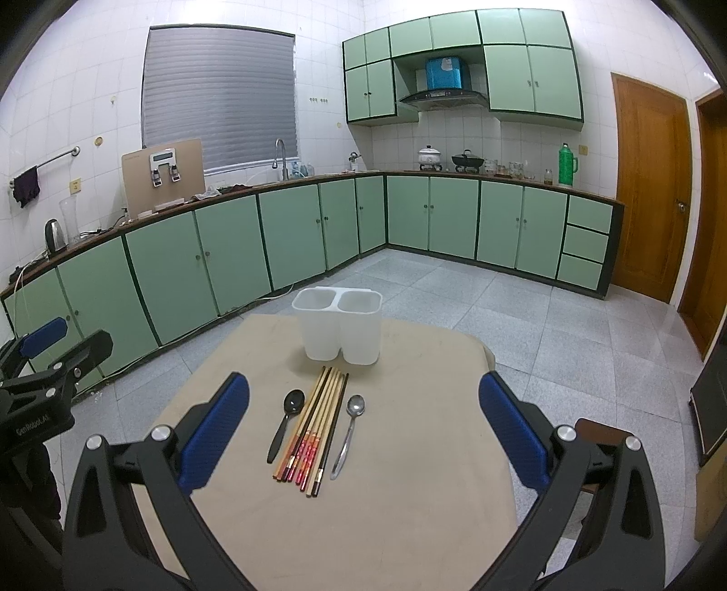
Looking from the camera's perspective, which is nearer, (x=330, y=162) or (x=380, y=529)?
(x=380, y=529)

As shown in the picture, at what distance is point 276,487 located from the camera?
289 mm

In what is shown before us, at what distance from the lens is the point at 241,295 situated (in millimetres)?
1698

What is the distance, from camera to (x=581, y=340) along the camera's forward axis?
1.243 metres

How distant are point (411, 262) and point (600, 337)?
167.4 cm

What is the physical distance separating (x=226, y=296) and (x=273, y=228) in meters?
0.541

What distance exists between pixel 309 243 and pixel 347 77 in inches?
79.40

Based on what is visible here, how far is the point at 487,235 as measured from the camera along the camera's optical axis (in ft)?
6.879

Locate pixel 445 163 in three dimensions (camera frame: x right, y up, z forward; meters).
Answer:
(0.831, 1.375, 2.540)

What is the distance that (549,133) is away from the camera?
5.736ft

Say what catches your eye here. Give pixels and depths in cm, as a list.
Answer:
- white two-compartment utensil holder [339,325]: 47.4 cm
- black spoon [285,423]: 38.5 cm
- silver spoon [348,434]: 36.9 cm
- beige table [409,478]: 30.0 cm

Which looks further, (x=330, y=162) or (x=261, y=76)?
(x=330, y=162)

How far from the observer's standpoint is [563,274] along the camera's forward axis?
176.5cm

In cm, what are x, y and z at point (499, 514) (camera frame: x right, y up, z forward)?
(16.2, -26.1, 22.9)

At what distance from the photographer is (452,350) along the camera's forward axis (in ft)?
1.736

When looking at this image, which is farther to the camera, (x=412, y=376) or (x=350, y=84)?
(x=350, y=84)

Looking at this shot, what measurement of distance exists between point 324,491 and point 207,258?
4.997 feet

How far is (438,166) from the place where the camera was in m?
2.369
